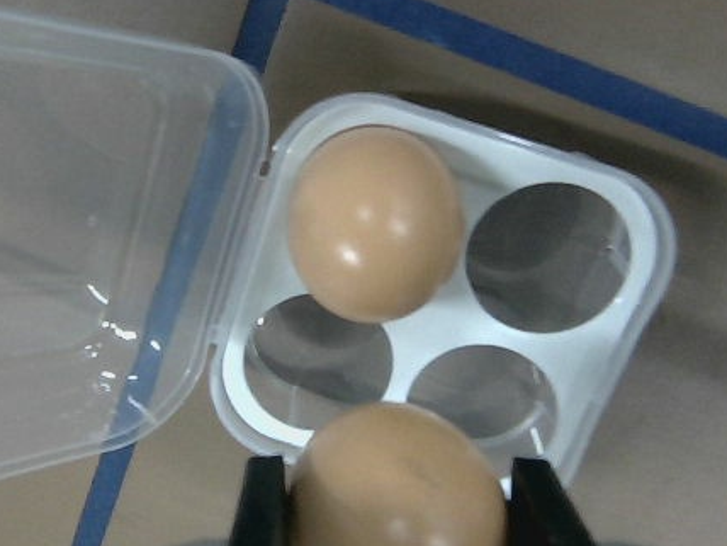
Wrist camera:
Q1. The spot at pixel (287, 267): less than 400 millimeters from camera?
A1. Yes.

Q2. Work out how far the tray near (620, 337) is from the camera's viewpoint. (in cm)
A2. 20.4 centimeters.

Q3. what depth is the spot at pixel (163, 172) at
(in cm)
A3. 22.3 centimeters.

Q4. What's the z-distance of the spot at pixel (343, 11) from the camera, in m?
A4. 0.209 meters.

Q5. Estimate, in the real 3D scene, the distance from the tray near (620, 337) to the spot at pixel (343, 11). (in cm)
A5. 11.2 centimeters.

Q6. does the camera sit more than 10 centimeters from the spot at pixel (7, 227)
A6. Yes.

